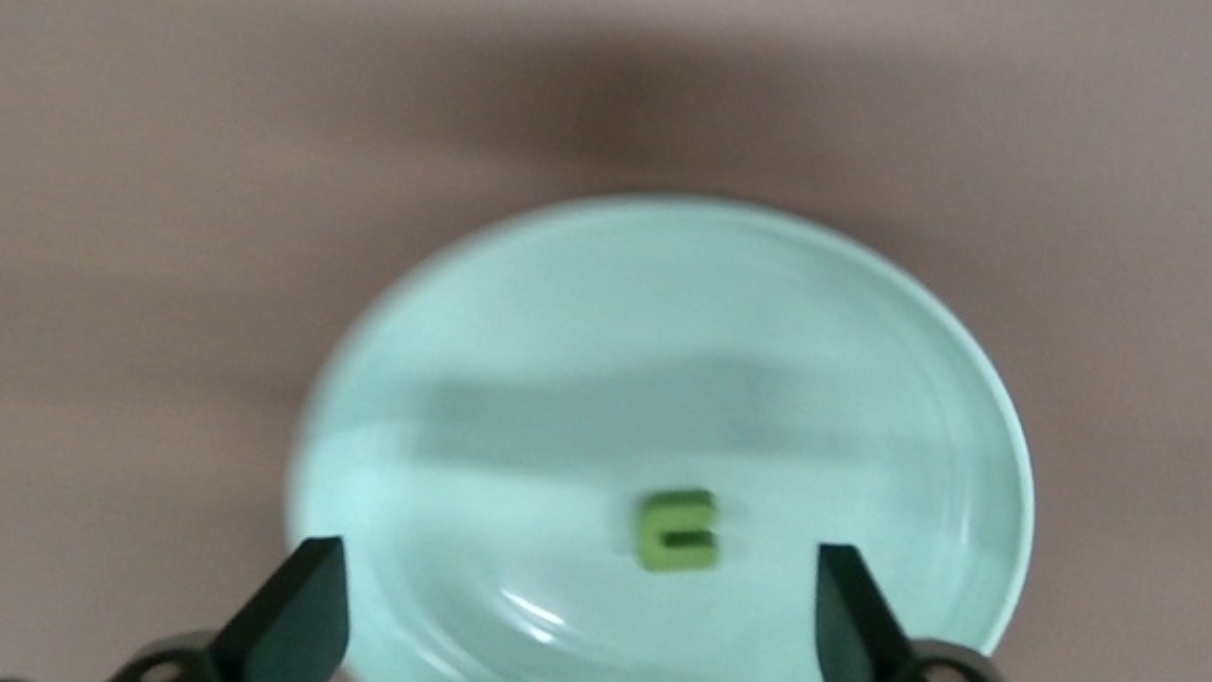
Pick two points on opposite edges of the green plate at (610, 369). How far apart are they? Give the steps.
Real size ≈ 19.1 cm
Edge pixels: (292, 481), (1030, 481)
Size in pixels = 1030 - 292 = 738 px
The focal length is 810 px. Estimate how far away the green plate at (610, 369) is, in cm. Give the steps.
Distance = focal length · real size / size in pixels = 810 · 19.1 / 738 = 21.0 cm
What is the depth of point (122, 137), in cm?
21.0
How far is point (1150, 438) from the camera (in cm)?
23.2
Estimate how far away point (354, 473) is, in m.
0.22
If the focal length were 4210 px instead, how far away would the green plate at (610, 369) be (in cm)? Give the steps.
Distance = focal length · real size / size in pixels = 4210 · 19.1 / 738 = 109.0 cm
